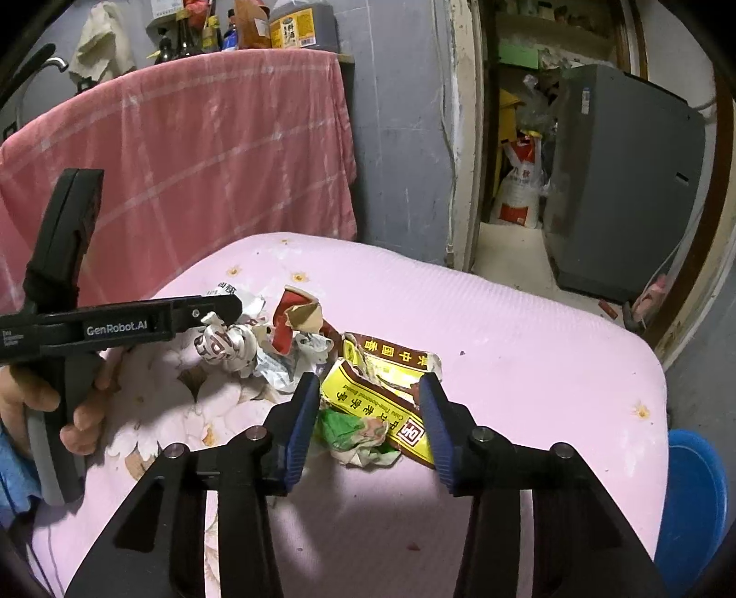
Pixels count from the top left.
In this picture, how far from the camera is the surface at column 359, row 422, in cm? approx. 11.4 cm
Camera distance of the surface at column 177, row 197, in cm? approx. 25.0 cm
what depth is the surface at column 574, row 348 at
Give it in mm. approx. 150 mm
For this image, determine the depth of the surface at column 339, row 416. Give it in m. approx. 0.116 m
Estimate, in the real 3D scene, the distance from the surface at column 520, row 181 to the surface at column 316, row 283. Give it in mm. approx. 1361 mm
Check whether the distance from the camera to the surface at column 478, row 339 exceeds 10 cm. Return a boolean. true
